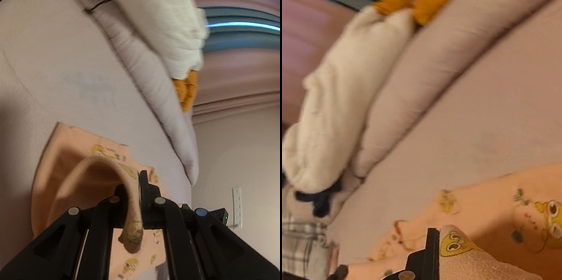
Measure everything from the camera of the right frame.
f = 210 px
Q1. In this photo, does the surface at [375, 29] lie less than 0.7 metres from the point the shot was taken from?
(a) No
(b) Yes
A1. (b)

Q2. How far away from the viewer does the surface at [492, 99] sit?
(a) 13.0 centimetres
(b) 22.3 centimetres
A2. (b)

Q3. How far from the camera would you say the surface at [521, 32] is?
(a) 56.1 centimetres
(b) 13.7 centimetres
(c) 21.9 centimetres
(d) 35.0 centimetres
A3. (c)

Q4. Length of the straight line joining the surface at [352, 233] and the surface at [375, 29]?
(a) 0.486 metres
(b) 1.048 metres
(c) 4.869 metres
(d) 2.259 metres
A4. (a)

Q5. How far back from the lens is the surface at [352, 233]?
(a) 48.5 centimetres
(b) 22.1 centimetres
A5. (a)

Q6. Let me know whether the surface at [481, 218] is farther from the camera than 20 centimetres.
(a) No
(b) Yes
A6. (a)

